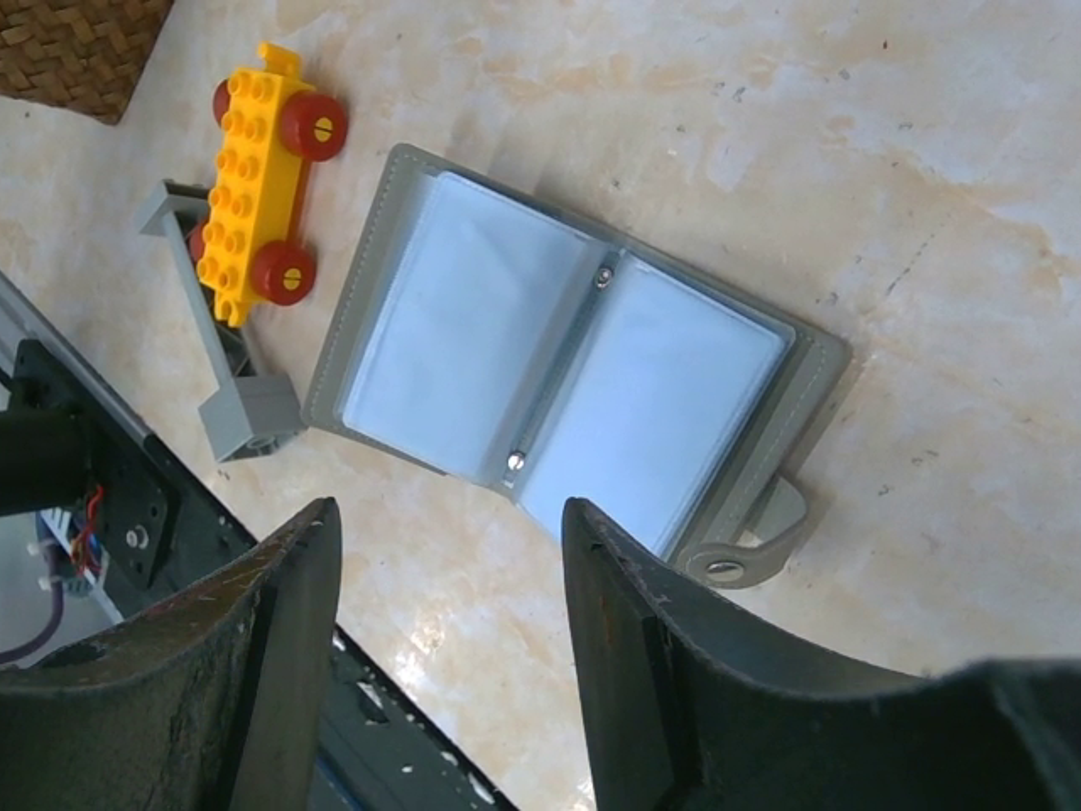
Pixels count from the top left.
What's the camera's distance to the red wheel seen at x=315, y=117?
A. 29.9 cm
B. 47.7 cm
A
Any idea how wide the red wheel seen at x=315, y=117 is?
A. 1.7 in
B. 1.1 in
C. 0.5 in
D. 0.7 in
B
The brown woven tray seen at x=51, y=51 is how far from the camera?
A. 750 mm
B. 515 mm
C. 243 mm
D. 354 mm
D
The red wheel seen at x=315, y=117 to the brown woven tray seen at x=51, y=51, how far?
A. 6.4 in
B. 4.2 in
A
